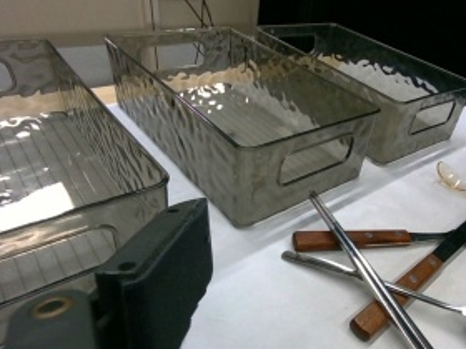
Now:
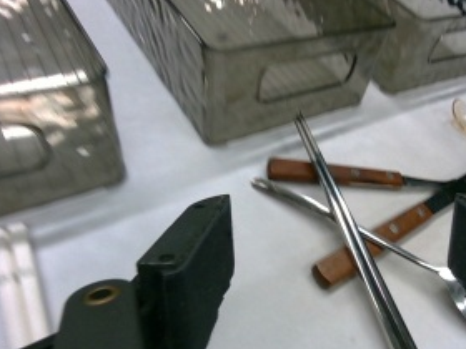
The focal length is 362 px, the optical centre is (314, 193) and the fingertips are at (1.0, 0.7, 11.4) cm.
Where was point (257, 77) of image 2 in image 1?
[278, 165]
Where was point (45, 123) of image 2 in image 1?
[119, 223]
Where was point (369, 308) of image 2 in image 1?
out of view
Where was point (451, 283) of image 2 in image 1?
out of view
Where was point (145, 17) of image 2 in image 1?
[173, 128]
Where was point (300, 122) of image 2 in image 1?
[314, 198]
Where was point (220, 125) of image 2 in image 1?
[248, 210]
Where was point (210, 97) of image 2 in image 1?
[239, 187]
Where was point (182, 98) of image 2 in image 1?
[210, 191]
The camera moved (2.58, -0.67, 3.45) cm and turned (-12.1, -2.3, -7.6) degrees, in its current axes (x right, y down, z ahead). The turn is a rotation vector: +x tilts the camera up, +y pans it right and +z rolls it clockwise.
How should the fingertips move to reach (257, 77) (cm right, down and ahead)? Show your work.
Same point in image 1: (278, 165)
Lens distortion: small
Corrected for the turn = (278, 165) rotated by (12.1, 2.3, 7.6) degrees = (301, 82)
Disparity in x = 301 − 257 = 44 px
Pixels from centre = 301 − 314 = -13 px
Depth = (focal length × move right − pixels from centre × move ahead) ÷ disparity = (362 × 2.58 − (-13) × 3.45) ÷ 44 = (933.96 − (-44.85)) ÷ 44 = 978.81 ÷ 44 = 22.2 cm
Right of the camera = (x − centre x) × depth ÷ focal length = (257 − 314) × 22.2 ÷ 362 = -3.5 cm
Down from the camera = (y − centre y) × depth ÷ focal length = (77 − 193) × 22.2 ÷ 362 = -7.1 cm
Offset = (right, down, depth) − fingertips = (-3.5, -7.1, 22.2) − (1.0, 0.7, 11.4) = (-4.5, -7.8, 10.8) cm
Is that point where the fingertips would close? no
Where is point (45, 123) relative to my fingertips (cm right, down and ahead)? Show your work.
Same point in image 1: (119, 223)
Lens distortion: small
Corrected for the turn = (119, 223) rotated by (12.1, 2.3, 7.6) degrees = (138, 122)
Disparity in x = 138 − 45 = 93 px
Pixels from centre = 138 − 314 = -176 px
Depth = (focal length × move right − pixels from centre × move ahead) ÷ disparity = (362 × 2.58 − (-176) × 3.45) ÷ 93 = (933.96 − (-607.2)) ÷ 93 = 1541.16 ÷ 93 = 16.6 cm
Right of the camera ≈ -12.5 cm
Down from the camera ≈ -3.2 cm
Offset = (right, down, depth) − fingertips = (-12.5, -3.2, 16.6) − (1.0, 0.7, 11.4) = (-13.5, -3.9, 5.2) cm
Is that point where the fingertips would close? no
